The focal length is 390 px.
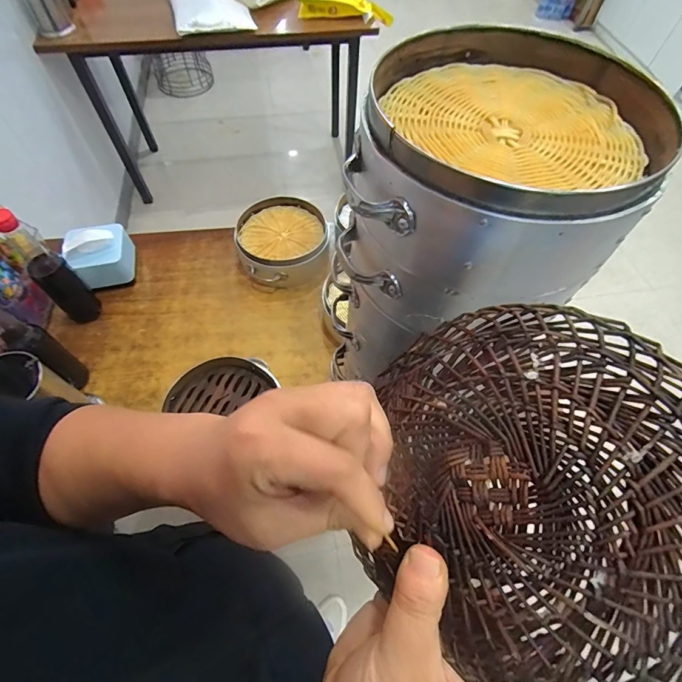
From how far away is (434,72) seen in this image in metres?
0.30

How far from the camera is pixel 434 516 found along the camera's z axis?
184mm

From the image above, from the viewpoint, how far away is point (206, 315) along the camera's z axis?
760 mm

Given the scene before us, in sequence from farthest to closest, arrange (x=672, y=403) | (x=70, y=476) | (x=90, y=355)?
1. (x=90, y=355)
2. (x=70, y=476)
3. (x=672, y=403)

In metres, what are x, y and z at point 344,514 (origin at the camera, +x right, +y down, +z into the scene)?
(0.002, 0.084, 0.189)

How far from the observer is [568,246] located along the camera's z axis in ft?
0.84

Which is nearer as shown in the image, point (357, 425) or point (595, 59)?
point (357, 425)

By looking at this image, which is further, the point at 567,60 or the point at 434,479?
the point at 567,60

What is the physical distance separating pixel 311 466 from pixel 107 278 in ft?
2.45

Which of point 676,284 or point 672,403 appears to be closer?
point 672,403

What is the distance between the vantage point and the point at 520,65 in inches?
11.99

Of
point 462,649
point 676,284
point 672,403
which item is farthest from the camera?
point 676,284

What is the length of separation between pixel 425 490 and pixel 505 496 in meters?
0.04

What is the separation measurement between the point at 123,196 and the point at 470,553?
207.3cm

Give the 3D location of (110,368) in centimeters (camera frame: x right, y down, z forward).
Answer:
(-41.3, 4.8, 70.0)

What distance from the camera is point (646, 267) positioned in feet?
6.70

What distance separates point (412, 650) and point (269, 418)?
0.12 metres

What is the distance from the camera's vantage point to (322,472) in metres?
0.17

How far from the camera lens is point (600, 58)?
0.28 metres

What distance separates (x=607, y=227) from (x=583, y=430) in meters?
0.15

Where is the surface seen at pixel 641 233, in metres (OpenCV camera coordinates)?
(1.656, -0.594, 2.152)

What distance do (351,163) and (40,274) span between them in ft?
2.03

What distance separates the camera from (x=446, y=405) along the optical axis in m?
0.20
